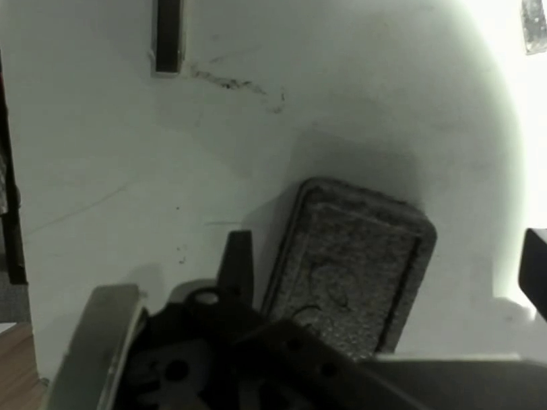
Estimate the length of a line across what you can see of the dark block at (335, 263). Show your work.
Physical size ~ 5.6 cm
Edges: (281, 243), (416, 294)
Apparent size = sqrt((416 - 281)**2 + (294 - 243)**2) = 144 px
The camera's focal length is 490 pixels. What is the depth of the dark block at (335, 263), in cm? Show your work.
Depth = focal length * physical size / apparent size = 490 * 5.6 / 144 = 19.1 cm
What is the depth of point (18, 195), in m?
0.218
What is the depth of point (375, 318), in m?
0.194
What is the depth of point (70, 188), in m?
0.215
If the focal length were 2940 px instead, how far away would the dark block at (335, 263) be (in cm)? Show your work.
Depth = focal length * physical size / apparent size = 2940 * 5.6 / 144 = 114.3 cm
